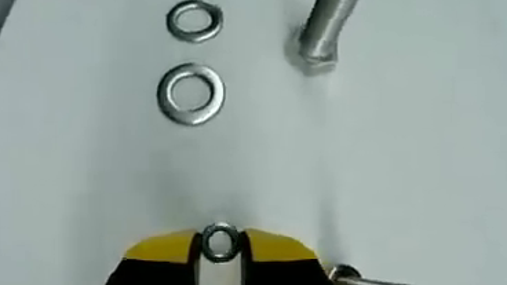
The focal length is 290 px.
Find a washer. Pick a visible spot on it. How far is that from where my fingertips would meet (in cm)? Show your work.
Where the fingertips would meet: pixel (236, 222), depth ≈ 12.8 cm
Washer: pixel (185, 117), depth ≈ 14.9 cm
Forward = object depth - fingertip depth = 14.9 - 12.8 = 2.1 cm
Right of the fingertips ≈ -2.5 cm
Down from the fingertips ≈ -4.8 cm
Straight-line distance = √(forward² + right² + down²) = √(2.1² + (-2.5)² + (-4.8)²) = 5.8 cm
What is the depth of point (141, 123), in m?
0.15
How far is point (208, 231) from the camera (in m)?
0.12
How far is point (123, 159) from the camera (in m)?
0.14
